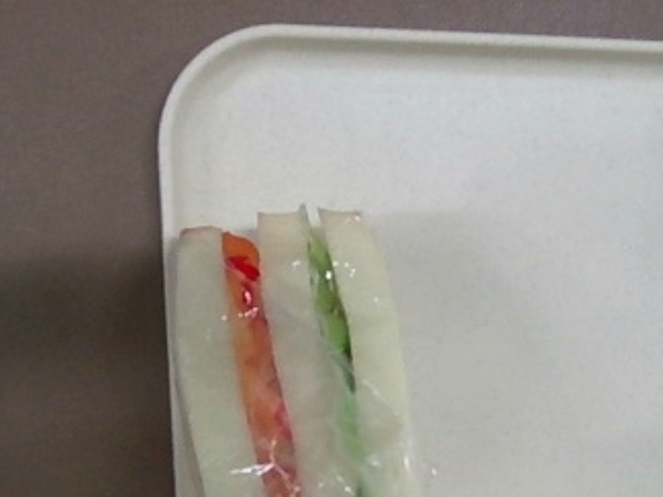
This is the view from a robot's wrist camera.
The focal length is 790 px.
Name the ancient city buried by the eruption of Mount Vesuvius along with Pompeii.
Herculaneum
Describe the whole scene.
A pale tray with rounded corners and a raised rim rests on a brownish-grey surface. Near its left side is a white-bread sandwich in clear wrap, with one red-orange layer and one green layer between the slices. The rest of the visible tray is empty.
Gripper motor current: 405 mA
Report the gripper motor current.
The gripper motor current is 405 mA.
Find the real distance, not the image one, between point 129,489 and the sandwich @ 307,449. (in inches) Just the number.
5.3
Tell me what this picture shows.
A plastic-wrapped sandwich with red-orange and green fillings sits on an off-white tray.
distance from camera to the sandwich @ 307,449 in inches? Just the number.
5.3
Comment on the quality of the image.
The image is somewhat soft and grainy, with small glints of light on the plastic wrap.
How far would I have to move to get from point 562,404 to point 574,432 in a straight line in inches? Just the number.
0.4
